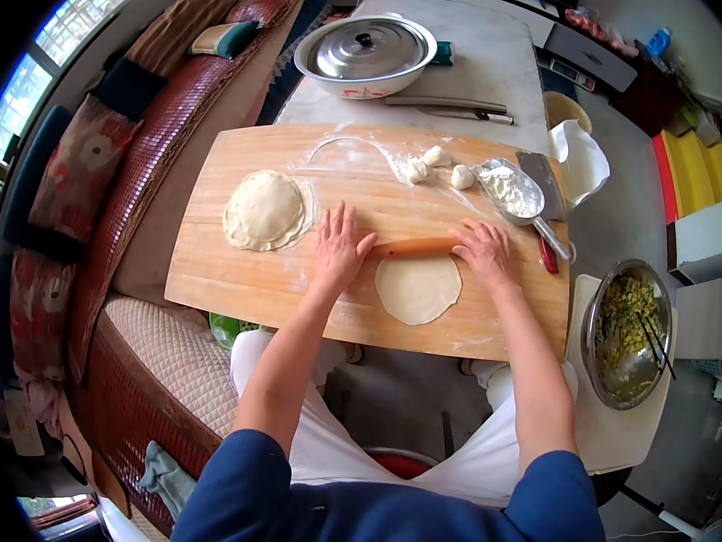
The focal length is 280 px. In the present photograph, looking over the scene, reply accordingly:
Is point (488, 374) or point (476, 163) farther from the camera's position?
point (488, 374)

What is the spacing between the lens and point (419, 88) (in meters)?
0.623

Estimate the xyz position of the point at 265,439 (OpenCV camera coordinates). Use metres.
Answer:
(-0.109, 0.182, 0.252)

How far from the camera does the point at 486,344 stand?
0.471m

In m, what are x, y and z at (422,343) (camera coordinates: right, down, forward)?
(0.113, 0.133, 0.490)

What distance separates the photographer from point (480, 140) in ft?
1.860

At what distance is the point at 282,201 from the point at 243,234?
11.0cm

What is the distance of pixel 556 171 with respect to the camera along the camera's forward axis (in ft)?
1.732

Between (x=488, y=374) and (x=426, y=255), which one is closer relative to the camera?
(x=426, y=255)

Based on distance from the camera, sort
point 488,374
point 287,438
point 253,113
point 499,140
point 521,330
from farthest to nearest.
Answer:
point 253,113
point 488,374
point 499,140
point 521,330
point 287,438

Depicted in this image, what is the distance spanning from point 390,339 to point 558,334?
350mm

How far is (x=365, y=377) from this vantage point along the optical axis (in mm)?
927

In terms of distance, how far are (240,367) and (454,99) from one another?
2.663ft

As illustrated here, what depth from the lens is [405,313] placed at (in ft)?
1.660

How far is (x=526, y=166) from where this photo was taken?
20.93 inches

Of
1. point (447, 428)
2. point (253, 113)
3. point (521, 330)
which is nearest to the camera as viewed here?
point (521, 330)

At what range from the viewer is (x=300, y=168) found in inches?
23.77

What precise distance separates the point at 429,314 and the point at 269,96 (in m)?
1.191

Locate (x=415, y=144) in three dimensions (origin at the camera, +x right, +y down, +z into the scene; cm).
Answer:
(11.9, -29.2, 58.5)

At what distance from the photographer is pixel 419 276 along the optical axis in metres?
0.508

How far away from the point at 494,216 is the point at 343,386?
2.411ft

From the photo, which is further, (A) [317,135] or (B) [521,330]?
(A) [317,135]

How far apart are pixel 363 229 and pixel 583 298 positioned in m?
0.525
